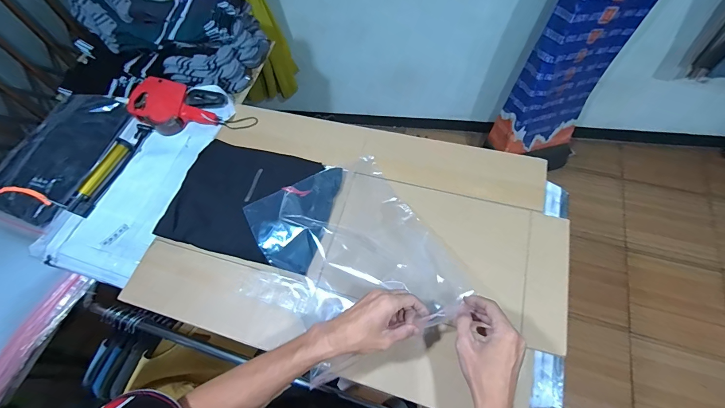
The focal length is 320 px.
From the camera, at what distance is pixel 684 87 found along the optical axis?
155.3 centimetres

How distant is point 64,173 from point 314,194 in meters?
0.641

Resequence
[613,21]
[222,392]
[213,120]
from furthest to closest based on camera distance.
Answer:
[613,21], [213,120], [222,392]

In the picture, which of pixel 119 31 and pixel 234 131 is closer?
pixel 234 131

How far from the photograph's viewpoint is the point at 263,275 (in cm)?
61.8

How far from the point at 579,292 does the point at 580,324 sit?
0.143 meters

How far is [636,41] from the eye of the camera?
149.4cm

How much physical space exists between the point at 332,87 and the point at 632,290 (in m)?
1.822

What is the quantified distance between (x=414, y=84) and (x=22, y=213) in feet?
5.594

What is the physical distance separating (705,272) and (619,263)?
35.8 cm

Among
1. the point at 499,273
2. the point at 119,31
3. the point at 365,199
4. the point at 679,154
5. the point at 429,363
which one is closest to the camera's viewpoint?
the point at 429,363

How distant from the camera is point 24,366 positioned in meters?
0.652

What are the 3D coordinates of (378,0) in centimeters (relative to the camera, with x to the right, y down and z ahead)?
(7.9, -99.5, 157.7)

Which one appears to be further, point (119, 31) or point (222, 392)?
point (119, 31)

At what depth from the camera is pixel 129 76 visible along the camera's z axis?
102.4 cm

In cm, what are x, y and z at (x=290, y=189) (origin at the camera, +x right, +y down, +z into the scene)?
(-14.8, -3.0, 66.6)

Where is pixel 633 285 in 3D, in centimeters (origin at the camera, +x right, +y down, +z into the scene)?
(122.9, 37.1, 146.6)

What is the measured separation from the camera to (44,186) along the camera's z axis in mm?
767

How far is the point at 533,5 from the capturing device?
141.1cm

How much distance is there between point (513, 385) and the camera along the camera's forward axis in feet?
1.311

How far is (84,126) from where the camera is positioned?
0.839 m

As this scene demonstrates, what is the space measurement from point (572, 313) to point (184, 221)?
1.678 m
